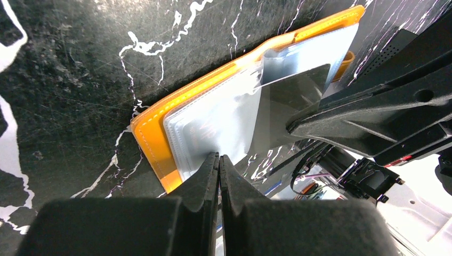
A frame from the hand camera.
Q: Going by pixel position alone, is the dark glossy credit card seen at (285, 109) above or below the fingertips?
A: The dark glossy credit card seen at (285, 109) appears above the fingertips in the image.
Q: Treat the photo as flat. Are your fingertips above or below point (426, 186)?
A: The fingertips appear above point (426, 186) in the photo.
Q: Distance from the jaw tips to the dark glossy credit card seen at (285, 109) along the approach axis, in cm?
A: Something like 2.5 centimeters.
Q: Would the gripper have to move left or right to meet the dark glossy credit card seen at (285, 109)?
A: I'd say right.
